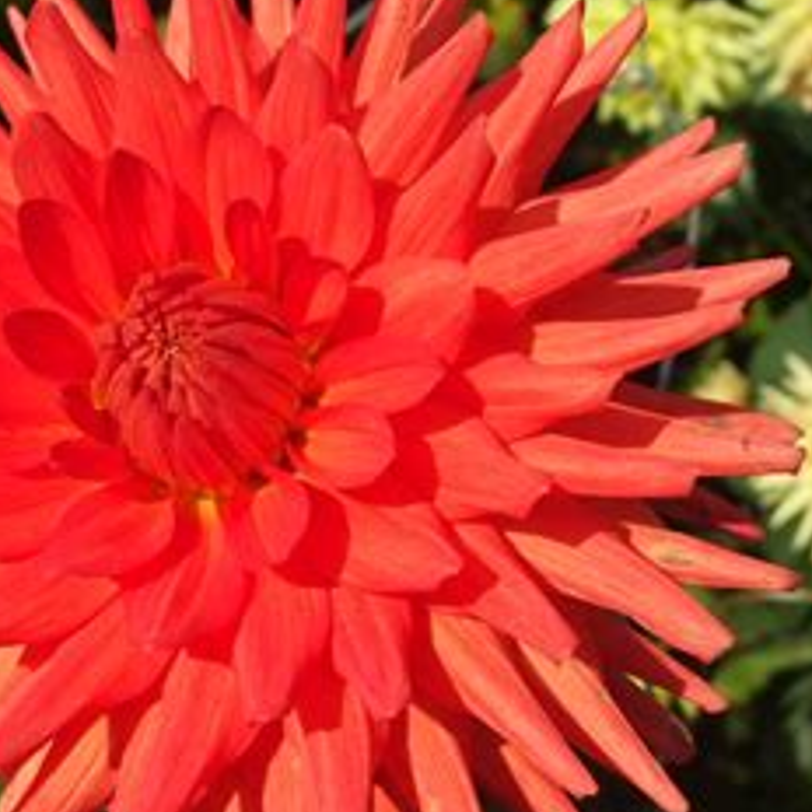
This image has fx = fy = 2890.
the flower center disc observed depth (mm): 382
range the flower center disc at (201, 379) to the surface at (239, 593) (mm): 29
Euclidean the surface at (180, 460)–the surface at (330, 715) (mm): 40
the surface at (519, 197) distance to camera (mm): 394
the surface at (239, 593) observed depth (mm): 378
